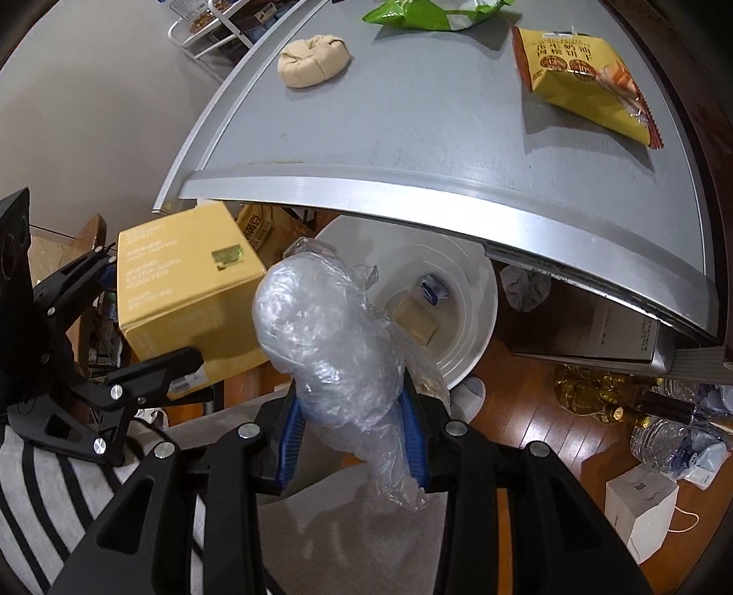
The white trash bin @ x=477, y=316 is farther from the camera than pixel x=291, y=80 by 19 cm.
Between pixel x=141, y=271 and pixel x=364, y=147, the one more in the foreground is pixel x=141, y=271.
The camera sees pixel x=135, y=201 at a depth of 48 cm.
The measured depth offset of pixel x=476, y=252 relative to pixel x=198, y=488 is 28 cm.
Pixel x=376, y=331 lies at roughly 10 cm from the camera.
